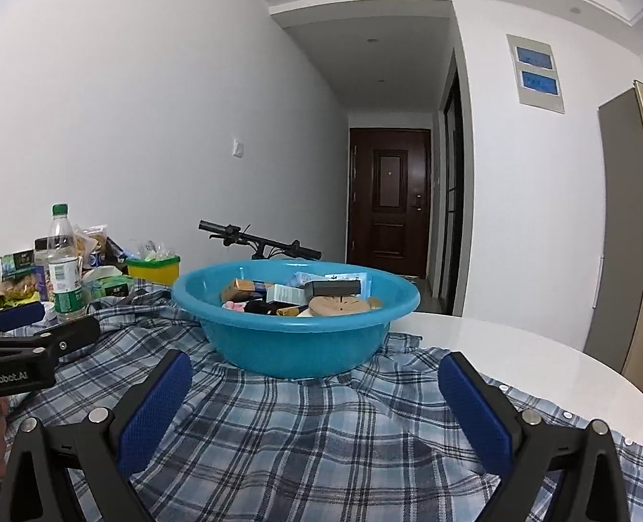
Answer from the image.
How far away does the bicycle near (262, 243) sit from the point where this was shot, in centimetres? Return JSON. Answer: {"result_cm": 108.5}
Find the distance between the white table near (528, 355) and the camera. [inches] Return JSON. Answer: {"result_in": 14.7}
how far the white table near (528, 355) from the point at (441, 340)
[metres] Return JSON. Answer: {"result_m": 0.159}
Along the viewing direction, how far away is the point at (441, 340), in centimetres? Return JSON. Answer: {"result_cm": 45.2}
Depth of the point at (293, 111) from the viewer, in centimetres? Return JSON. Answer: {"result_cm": 215.2}
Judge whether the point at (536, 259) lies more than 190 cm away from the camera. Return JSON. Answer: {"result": false}
